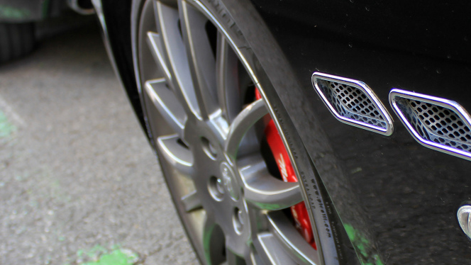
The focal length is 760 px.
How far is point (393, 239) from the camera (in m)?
0.83
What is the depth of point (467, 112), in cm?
68.6
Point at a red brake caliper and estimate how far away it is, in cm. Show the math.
Pixel: (289, 176)
Endpoints: (257, 89), (313, 247)
Span in pixels = sqrt((313 - 257)^2 + (247 - 89)^2) = 168 px
Physical span ≈ 24.6 cm
Depth = focal length * physical span / span in pixels = 760 * 24.6 / 168 = 111.3 cm
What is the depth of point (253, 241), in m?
1.12
